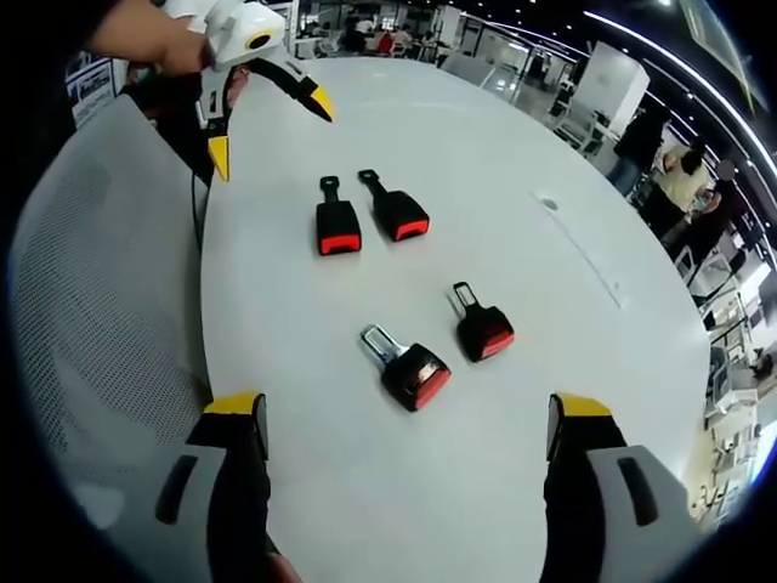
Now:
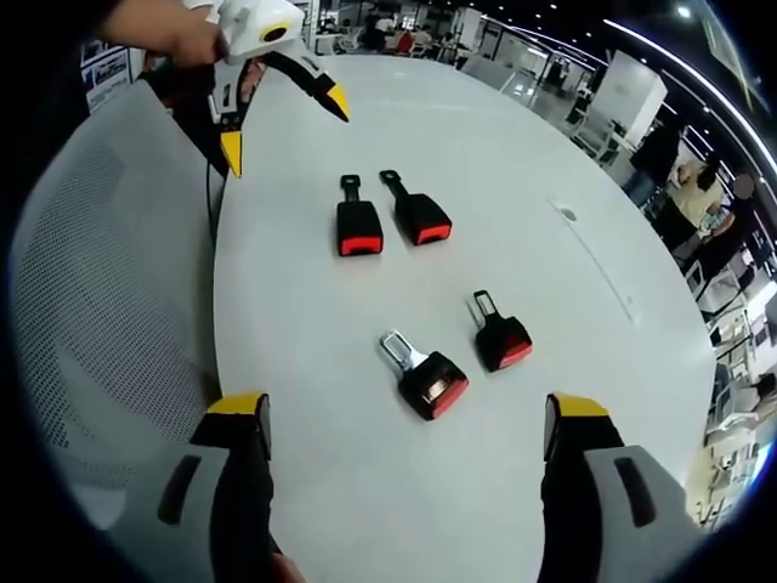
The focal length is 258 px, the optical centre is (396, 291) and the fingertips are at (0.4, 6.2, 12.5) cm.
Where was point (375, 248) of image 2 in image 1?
[354, 246]
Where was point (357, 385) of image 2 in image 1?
[341, 379]
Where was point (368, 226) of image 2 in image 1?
[347, 225]
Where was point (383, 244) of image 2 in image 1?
[361, 242]
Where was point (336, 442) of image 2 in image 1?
[325, 437]
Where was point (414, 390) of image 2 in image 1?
[397, 382]
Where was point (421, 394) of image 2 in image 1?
[404, 386]
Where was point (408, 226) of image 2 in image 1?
[387, 223]
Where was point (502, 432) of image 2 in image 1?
[487, 422]
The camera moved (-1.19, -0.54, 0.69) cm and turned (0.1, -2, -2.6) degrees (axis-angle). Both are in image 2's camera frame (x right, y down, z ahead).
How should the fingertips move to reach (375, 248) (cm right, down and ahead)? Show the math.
Match in image 1: (354, 246)
Lens distortion: small
Corrected for the turn = (354, 246) rotated by (-0.1, 2, 2.6) degrees = (365, 245)
Disparity in x = 365 - 375 = -10 px
Pixels from centre = 365 - 396 = -31 px
Depth = (focal length * move right - pixels from centre * move ahead) / disparity = (258 * (-1.19) - (-31) * 0.69) / (-10) = (-307.02 - (-21.39)) / (-10) = -285.63 / (-10) = 28.6 cm
Right of the camera = (x - centre x) * depth / focal length = (375 - 396) * 28.6 / 258 = -2.3 cm
Down from the camera = (y - centre y) * depth / focal length = (248 - 291) * 28.6 / 258 = -4.8 cm
From the fingertips = (right, down, depth) - fingertips = (-2.3, -4.8, 28.6) - (0.4, 6.2, 12.5) = (-2.7, -11.0, 16.1) cm
Between the fingers? no
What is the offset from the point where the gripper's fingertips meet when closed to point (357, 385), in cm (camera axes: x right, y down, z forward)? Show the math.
Match in image 1: (341, 379)
Lens distortion: too large to triangulate
Estimated depth: about 22.7 cm
Right of the camera: about -3.6 cm
Down from the camera: about 8.8 cm
From the fingertips = (right, down, depth) - fingertips = (-3.6, 8.8, 22.7) - (0.4, 6.2, 12.5) = (-4.0, 2.6, 10.2) cm
Between the fingers? no
